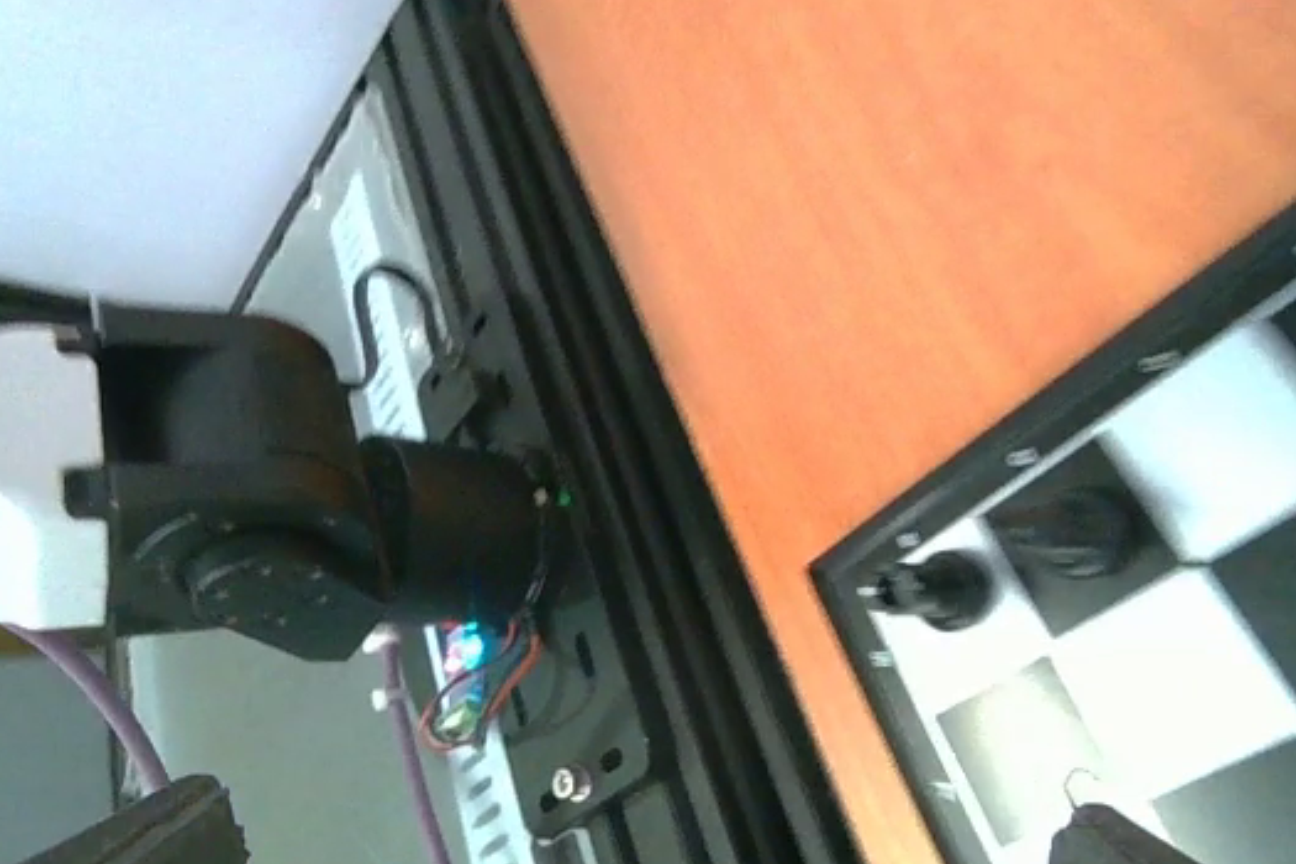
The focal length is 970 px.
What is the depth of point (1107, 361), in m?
0.192
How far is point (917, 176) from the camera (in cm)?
24.7
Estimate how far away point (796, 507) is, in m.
0.265
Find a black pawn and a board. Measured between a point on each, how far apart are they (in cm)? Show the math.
Black pawn: pixel (944, 591), depth ≈ 20.2 cm
Board: pixel (1223, 689), depth ≈ 17.1 cm
Offset across the image ≈ 4.3 cm
Depth offset = 20.2 - 17.1 = 3.1 cm
Total distance = √(offset across the image² + depth offset²) = √(4.3² + 3.1²) = 5.3 cm
